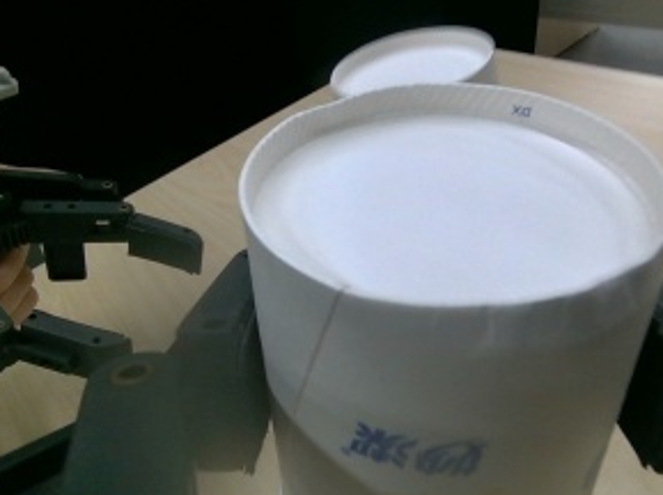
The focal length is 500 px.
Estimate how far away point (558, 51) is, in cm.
210.8
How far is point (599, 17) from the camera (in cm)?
158.4
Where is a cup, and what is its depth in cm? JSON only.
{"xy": [450, 315], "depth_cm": 5.2}
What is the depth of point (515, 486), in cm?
6.6
